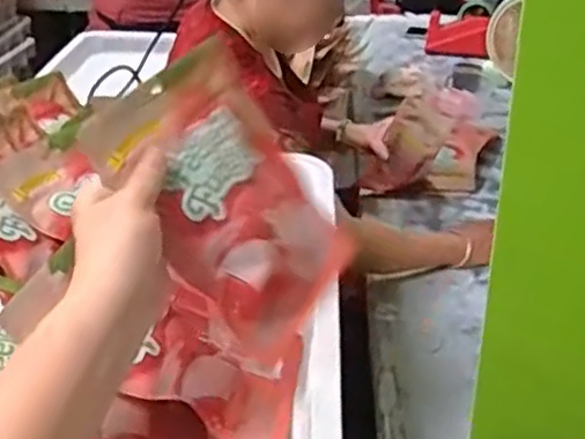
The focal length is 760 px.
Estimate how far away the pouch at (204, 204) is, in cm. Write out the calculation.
Opposite edges: (112, 102), (280, 367)
Physical span ≈ 23.5 cm
Span in pixels = √((280 − 112)² + (367 − 102)²) = 314 px
Depth = focal length × physical span / span in pixels = 760 × 23.5 / 314 = 56.9 cm
